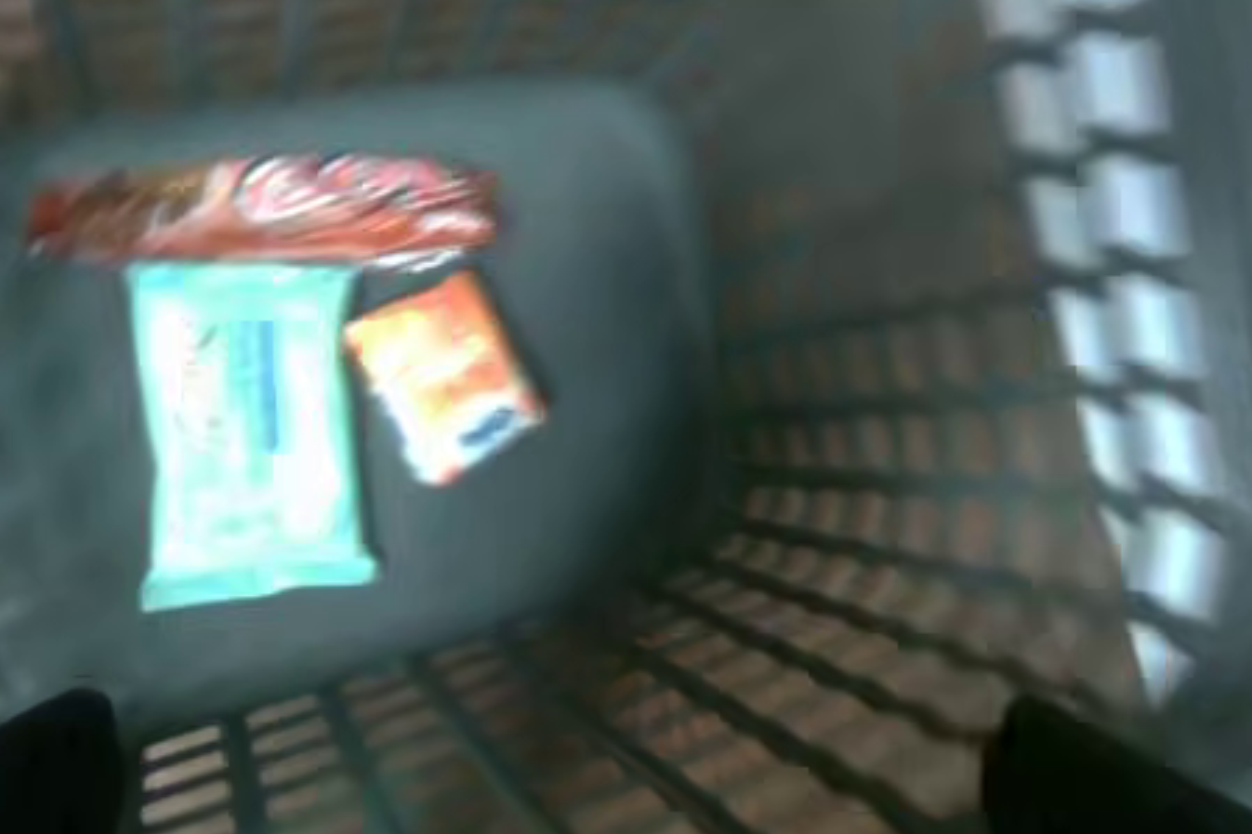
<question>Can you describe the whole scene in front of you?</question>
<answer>I'm looking down into a dark grey plastic basket with openings in its sides, through which a brownish surface shows. On its floor are a long shiny red packet, a pale teal packet and a smaller orange and white packet. Two dark gripper tips poke in at the bottom corners of the view, and the image is rather blurry.</answer>
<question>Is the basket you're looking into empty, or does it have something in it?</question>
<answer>It has a few packaged items in it.</answer>
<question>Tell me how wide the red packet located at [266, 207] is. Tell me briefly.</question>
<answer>39 millimeters</answer>
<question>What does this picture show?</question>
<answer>It shows three packaged items lying at the bottom of a dark grey basket with slatted sides, seen from above.</answer>
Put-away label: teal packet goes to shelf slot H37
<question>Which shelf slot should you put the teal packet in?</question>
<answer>The teal packet should go in shelf slot H37.</answer>
